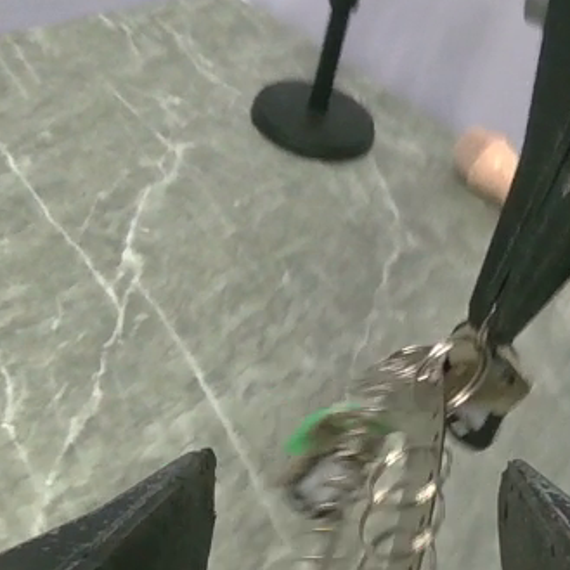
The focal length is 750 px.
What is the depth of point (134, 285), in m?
0.481
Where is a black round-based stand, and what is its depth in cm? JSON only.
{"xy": [324, 136], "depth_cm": 63.7}
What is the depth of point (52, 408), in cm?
40.4
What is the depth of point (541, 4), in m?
0.199
